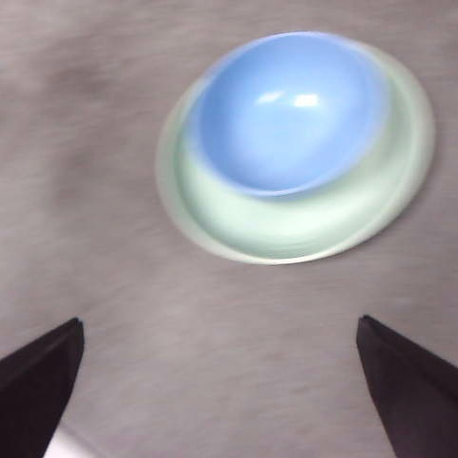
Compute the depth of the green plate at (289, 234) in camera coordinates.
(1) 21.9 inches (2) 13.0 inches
2
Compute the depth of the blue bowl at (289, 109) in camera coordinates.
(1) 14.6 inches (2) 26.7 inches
1
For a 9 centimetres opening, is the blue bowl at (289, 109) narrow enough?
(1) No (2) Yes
1
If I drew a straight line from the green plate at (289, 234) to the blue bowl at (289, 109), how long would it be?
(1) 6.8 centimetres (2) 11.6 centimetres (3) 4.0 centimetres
2
